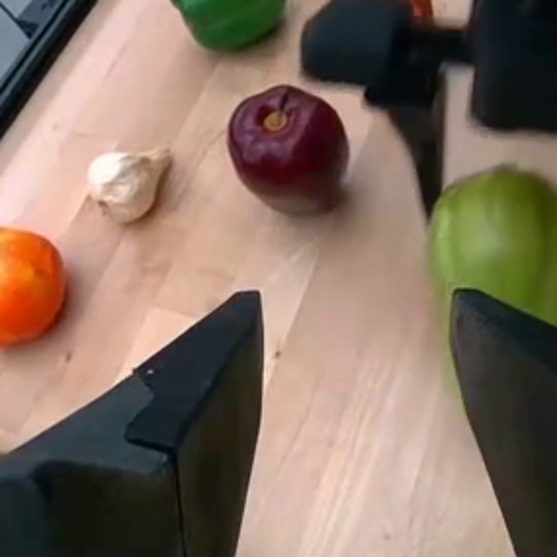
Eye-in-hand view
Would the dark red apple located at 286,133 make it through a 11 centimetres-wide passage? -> Yes.
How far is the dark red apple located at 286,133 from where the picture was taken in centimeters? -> About 35.9 centimetres.
